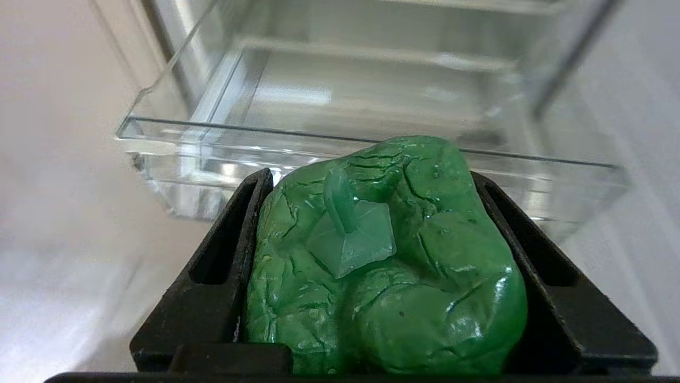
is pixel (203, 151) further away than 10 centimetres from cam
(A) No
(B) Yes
(B)
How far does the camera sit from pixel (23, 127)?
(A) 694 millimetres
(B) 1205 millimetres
(A)
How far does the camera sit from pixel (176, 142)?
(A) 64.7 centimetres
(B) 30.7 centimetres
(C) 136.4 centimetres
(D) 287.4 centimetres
(B)
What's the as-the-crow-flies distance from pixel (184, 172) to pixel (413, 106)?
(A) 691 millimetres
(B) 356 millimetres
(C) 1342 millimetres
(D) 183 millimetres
(B)
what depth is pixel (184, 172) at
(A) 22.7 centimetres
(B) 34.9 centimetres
(B)
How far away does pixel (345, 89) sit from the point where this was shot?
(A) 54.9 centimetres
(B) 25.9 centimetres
(A)
